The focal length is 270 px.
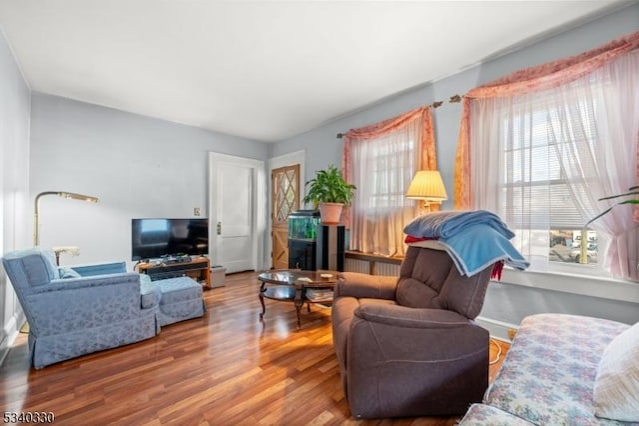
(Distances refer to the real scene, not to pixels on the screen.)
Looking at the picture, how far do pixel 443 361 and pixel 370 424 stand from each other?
20.3 inches

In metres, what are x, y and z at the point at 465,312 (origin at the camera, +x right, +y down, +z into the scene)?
(0.82, 0.56, 1.53)

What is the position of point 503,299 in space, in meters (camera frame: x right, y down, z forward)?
(1.64, 0.77, 2.43)

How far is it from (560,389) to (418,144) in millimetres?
2445

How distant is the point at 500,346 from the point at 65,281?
3.56m

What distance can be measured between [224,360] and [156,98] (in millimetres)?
3105

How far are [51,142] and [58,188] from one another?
0.56 m

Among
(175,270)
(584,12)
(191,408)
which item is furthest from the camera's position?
(175,270)

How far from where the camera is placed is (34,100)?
126 inches

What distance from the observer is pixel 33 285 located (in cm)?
199

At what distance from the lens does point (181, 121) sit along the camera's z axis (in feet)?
13.8

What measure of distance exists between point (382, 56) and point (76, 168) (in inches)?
153

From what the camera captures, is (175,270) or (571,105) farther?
(175,270)

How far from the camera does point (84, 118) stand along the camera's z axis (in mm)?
3508

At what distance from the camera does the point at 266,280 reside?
2.74 m

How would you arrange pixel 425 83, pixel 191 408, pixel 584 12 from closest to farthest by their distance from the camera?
pixel 191 408 < pixel 584 12 < pixel 425 83

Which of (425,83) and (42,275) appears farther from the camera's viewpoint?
(425,83)

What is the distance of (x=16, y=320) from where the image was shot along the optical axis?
2561 mm

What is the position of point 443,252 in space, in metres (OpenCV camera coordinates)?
(0.87, 0.28, 1.92)

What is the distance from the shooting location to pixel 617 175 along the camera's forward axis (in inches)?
72.3

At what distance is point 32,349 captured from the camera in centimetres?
197

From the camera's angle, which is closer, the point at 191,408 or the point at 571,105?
the point at 191,408

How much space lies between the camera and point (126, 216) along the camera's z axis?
150 inches
